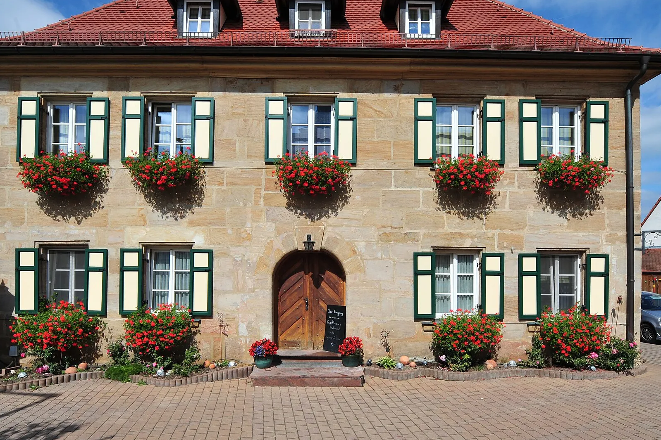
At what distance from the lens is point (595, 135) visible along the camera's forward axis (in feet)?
29.1

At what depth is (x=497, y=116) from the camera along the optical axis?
28.4 feet

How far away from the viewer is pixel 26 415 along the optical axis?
574 cm

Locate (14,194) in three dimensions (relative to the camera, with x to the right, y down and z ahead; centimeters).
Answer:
(-623, -51, 788)

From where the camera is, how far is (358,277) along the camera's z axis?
8284 mm

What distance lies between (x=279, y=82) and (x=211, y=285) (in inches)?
166

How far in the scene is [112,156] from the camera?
26.4 feet

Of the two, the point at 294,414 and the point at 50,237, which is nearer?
the point at 294,414

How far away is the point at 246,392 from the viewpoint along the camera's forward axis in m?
6.86

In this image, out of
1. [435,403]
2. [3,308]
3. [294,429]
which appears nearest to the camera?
[294,429]

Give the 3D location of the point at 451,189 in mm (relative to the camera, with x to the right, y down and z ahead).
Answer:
(2355, -599, 8502)

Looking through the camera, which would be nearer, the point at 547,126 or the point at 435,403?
the point at 435,403

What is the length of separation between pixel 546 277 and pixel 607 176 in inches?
90.3

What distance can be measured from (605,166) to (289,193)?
6.24 metres

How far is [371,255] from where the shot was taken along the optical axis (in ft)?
27.3

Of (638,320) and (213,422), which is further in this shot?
(638,320)

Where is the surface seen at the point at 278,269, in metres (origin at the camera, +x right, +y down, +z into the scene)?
(-1.06, 0.99, 8.36)

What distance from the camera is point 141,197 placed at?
315 inches

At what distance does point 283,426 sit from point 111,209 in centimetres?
530

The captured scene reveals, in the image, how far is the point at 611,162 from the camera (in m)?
8.95

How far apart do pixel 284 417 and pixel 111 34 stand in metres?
7.97

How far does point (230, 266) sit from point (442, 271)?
4245mm

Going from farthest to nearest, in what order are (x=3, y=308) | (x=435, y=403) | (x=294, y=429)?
(x=3, y=308), (x=435, y=403), (x=294, y=429)
